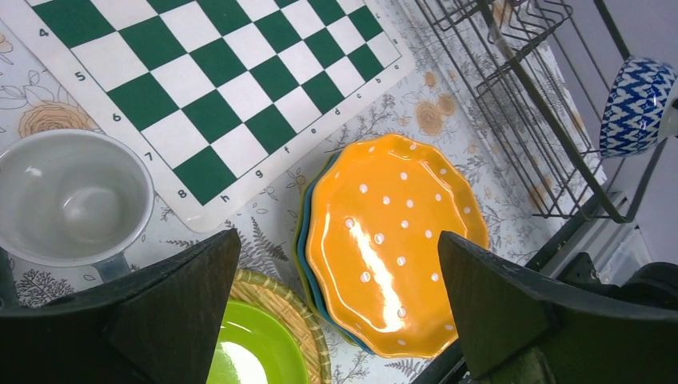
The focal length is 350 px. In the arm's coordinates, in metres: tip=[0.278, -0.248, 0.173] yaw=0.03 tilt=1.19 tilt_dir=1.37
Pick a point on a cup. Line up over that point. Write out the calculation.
Cup: pixel (76, 184)
Where the gripper would land: (243, 261)
Gap right in the picture ≈ -0.121 m
Gap up in the picture ≈ 0.048 m
Picture right, in the arm's axes = (cos(yaw), sin(yaw)) = (cos(0.03), sin(0.03)) = (1.000, 0.030)
Picture up, in the arm's axes = (-sin(yaw), cos(yaw)) = (-0.030, 1.000)
Move = gap right · picture right + gap up · picture up = -0.121 · (1.000, 0.030) + 0.048 · (-0.030, 1.000) = (-0.122, 0.044) m
Target = tip + move = (0.278, -0.248) + (-0.122, 0.044) = (0.156, -0.204) m
Length of the move = √((-0.122)² + 0.044²) = 0.130 m
Lined up to begin with (within 0.02 m)? 0.130 ≥ 0.02, so no
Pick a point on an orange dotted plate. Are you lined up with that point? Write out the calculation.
Orange dotted plate: pixel (394, 196)
Where the gripper would land: (243, 261)
Gap right in the picture ≈ 0.125 m
Gap up in the picture ≈ 0.061 m
Picture right, in the arm's axes = (cos(yaw), sin(yaw)) = (cos(0.03), sin(0.03)) = (1.000, 0.030)
Picture up, in the arm's axes = (-sin(yaw), cos(yaw)) = (-0.030, 1.000)
Move = gap right · picture right + gap up · picture up = 0.125 · (1.000, 0.030) + 0.061 · (-0.030, 1.000) = (0.123, 0.065) m
Target = tip + move = (0.278, -0.248) + (0.123, 0.065) = (0.401, -0.183) m
Length of the move = √(0.123² + 0.065²) = 0.139 m
Lined up (within 0.02 m)? 0.139 ≥ 0.02, so no
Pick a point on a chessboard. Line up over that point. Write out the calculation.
Chessboard: pixel (220, 82)
Where the gripper would land: (243, 261)
Gap right in the picture ≈ -0.032 m
Gap up in the picture ≈ 0.154 m
Picture right, in the arm's axes = (cos(yaw), sin(yaw)) = (cos(0.03), sin(0.03)) = (1.000, 0.030)
Picture up, in the arm's axes = (-sin(yaw), cos(yaw)) = (-0.030, 1.000)
Move = gap right · picture right + gap up · picture up = -0.032 · (1.000, 0.030) + 0.154 · (-0.030, 1.000) = (-0.037, 0.153) m
Target = tip + move = (0.278, -0.248) + (-0.037, 0.153) = (0.241, -0.095) m
Length of the move = √((-0.037)² + 0.153²) = 0.157 m
Lined up to begin with (within 0.02 m)? 0.157 ≥ 0.02, so no
